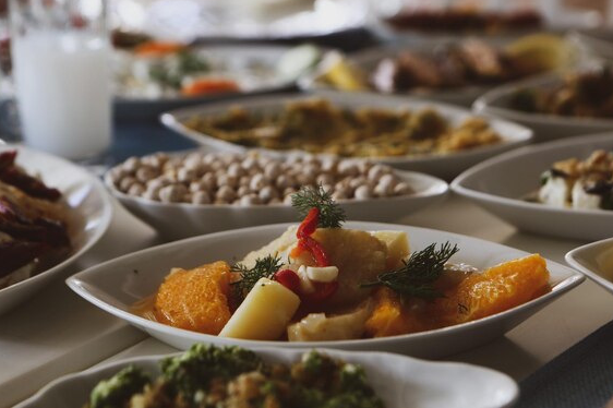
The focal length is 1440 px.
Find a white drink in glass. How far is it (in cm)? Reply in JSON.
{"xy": [63, 92], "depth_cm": 95.9}
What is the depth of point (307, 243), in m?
0.614
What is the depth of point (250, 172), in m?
0.787
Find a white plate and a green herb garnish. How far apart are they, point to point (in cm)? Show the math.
White plate: pixel (238, 243), depth: about 69.5 cm
Green herb garnish: pixel (418, 272), depth: about 62.2 cm
Offset across the image: about 8.2 cm
Depth offset = 69.5 - 62.2 = 7.3 cm
Total distance = sqrt(offset across the image^2 + depth offset^2) = sqrt(8.2^2 + 7.3^2) = 11.0 cm
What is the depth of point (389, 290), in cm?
61.3
